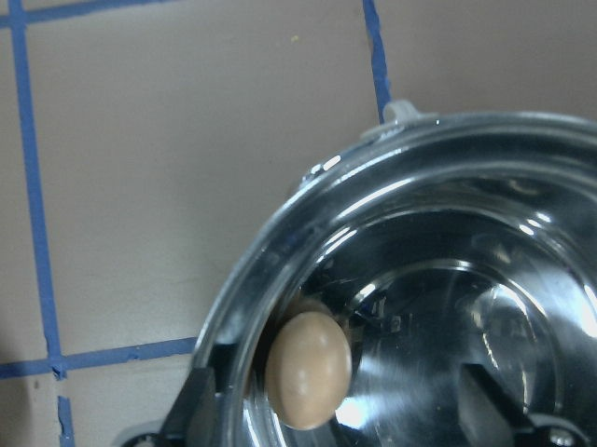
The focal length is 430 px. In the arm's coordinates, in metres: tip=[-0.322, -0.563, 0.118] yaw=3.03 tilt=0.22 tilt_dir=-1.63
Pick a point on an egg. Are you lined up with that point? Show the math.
Egg: at (310, 363)
Where the gripper would land: (329, 354)
Error right in the picture: about -0.009 m
Error up in the picture: about -0.003 m
Picture right, in the arm's axes = (cos(yaw), sin(yaw)) = (cos(3.03), sin(3.03)) = (-0.994, 0.111)
Picture up, in the arm's axes = (-sin(yaw), cos(yaw)) = (-0.111, -0.994)
Move = error right * picture right + error up * picture up = -0.009 * (-0.994, 0.111) + (-0.003) * (-0.111, -0.994) = (0.009, 0.002) m
New position = tip + move = (-0.322, -0.563) + (0.009, 0.002) = (-0.313, -0.561) m
Length of the move = sqrt(0.009^2 + 0.002^2) = 0.009 m
Lined up (within 0.02 m)? 0.009 < 0.02, so yes
